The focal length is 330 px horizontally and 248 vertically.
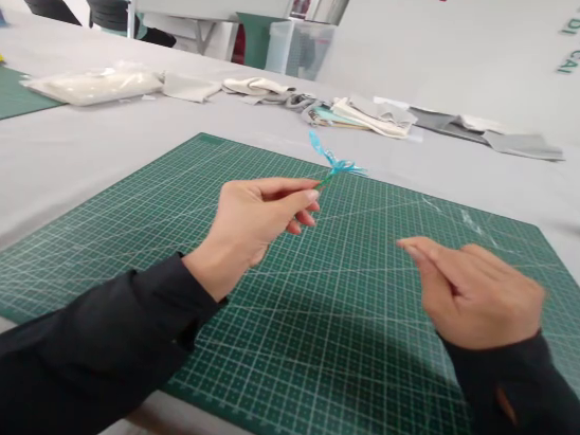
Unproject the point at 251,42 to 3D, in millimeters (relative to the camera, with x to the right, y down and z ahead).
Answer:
(-266, -1677, 2088)

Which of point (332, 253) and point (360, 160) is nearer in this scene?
point (332, 253)

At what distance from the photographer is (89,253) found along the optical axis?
0.33 metres

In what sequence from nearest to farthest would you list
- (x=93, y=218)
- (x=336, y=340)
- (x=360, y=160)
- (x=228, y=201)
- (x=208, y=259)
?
1. (x=208, y=259)
2. (x=228, y=201)
3. (x=336, y=340)
4. (x=93, y=218)
5. (x=360, y=160)

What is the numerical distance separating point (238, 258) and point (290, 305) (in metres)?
0.12

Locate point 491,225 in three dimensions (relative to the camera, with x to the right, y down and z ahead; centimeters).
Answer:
(31.1, 1.0, 57.1)

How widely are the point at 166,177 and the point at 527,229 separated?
57.4 centimetres

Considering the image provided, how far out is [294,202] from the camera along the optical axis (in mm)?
278

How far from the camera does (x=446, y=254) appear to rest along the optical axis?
275 millimetres

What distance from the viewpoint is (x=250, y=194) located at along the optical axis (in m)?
0.28

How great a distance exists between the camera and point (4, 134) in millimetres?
449

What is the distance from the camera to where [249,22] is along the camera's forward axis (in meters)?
2.04

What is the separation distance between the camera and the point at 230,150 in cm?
55.5

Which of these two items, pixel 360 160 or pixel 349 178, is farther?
pixel 360 160

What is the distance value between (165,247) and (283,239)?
138 mm

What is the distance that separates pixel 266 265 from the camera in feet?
1.25

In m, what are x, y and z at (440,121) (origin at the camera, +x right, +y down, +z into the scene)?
(0.458, -0.384, 0.996)

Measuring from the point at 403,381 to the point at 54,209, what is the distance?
40.8 cm

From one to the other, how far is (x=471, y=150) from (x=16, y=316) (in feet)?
3.20

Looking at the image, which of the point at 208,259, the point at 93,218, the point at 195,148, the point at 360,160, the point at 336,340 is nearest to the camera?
the point at 208,259

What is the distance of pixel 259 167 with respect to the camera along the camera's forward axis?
532 millimetres

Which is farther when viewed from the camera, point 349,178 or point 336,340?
point 349,178

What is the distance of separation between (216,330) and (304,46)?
2.70 metres
